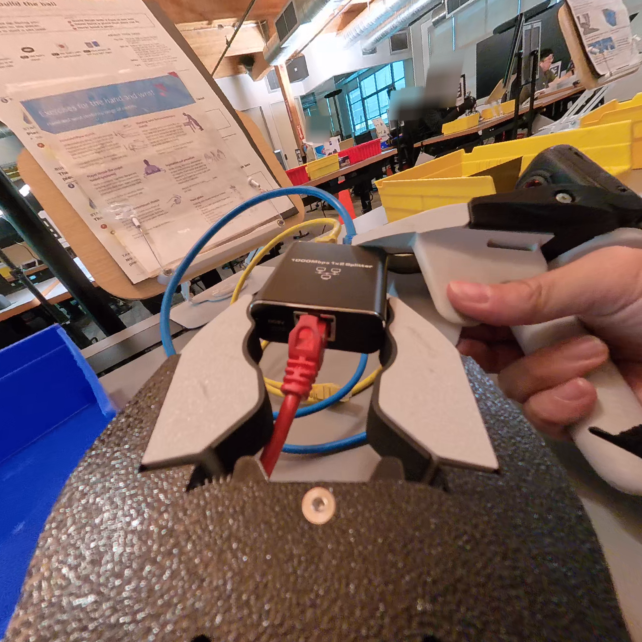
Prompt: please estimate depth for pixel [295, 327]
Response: 0.102 m

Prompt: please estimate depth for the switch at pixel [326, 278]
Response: 0.116 m

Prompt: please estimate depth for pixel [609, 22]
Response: 0.772 m

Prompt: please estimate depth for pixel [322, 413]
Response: 0.225 m

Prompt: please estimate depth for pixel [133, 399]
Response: 0.074 m

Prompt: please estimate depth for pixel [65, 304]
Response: 1.969 m

